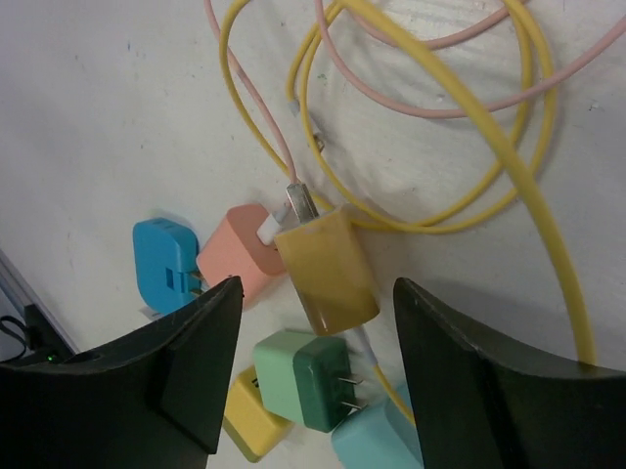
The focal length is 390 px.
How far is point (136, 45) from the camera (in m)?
0.24
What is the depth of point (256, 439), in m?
0.21
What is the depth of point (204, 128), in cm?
22.0
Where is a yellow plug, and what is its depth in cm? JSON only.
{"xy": [328, 269], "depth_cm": 13.7}
